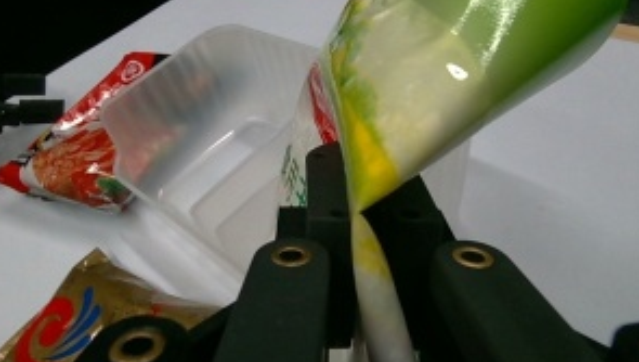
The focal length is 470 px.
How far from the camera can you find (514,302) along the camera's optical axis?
63 millimetres

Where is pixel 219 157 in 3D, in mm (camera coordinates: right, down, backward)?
(-86, -21, -403)

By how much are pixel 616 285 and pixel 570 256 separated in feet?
0.086

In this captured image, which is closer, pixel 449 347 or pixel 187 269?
pixel 449 347

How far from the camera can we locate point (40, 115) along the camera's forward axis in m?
0.449

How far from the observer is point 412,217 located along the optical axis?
0.276 ft

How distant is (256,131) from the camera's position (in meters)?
0.415

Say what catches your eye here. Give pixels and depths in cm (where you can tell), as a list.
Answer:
- gold packet (87, 321): 28.3 cm
- green bag (460, 24)
- clear tray (213, 137)

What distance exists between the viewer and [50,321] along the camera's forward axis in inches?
11.52

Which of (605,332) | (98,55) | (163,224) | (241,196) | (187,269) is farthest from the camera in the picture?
(98,55)

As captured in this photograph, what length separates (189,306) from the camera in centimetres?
27.8

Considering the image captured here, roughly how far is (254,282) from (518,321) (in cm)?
3.5

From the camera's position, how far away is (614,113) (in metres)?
0.343

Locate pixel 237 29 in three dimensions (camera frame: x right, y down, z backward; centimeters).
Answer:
(-6.4, -11.7, -35.9)

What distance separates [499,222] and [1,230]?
0.404m

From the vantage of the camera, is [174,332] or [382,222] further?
[382,222]

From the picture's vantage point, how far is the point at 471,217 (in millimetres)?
309

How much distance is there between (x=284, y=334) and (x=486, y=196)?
0.285m
